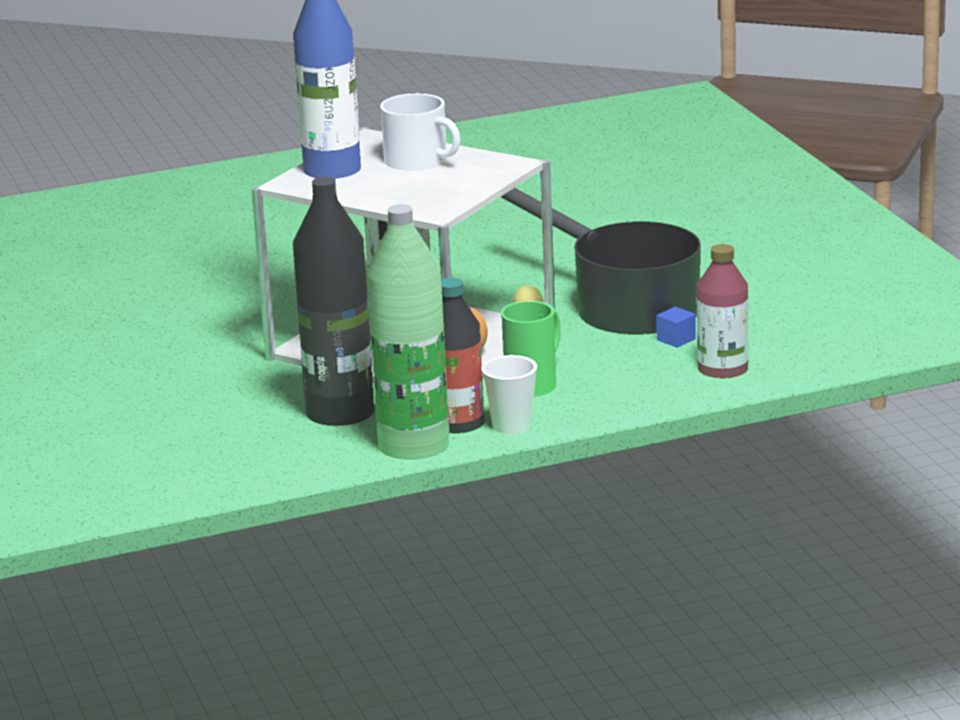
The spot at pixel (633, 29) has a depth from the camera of 6.46m.
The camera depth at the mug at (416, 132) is 3.46m.
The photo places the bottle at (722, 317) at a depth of 3.41m.
